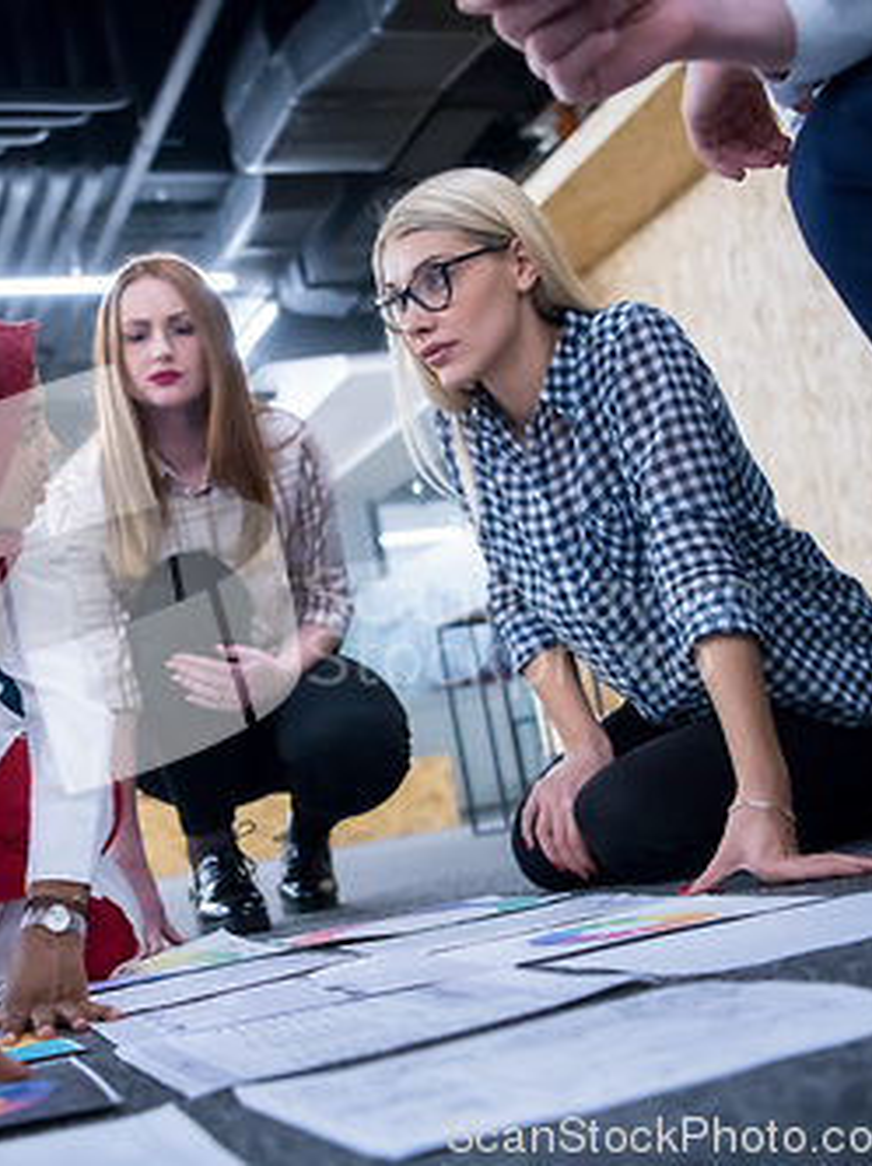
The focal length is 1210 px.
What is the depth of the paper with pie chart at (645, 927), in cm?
93.8
